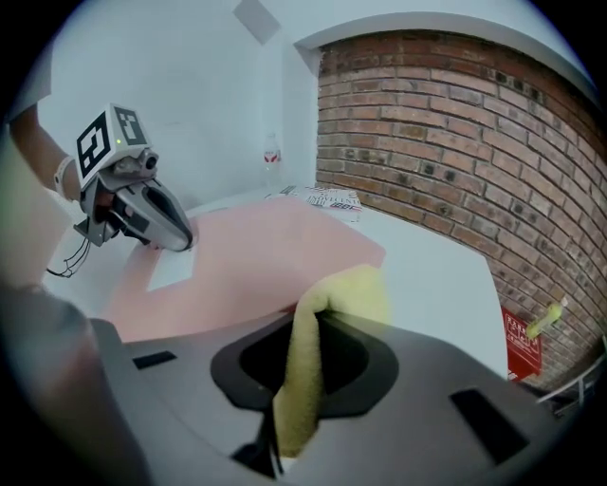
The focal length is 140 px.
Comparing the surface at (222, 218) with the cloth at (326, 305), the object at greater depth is the surface at (222, 218).
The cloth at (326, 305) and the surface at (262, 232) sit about 12.4 cm from each other.
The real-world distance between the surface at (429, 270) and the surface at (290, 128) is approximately 66.3 cm.
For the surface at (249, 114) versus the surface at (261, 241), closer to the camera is the surface at (261, 241).
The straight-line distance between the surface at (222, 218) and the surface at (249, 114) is 58.4 cm.
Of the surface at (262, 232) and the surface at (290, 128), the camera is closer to the surface at (262, 232).
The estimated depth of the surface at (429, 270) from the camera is 19.7 cm.
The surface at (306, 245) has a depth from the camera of 15.9 cm.
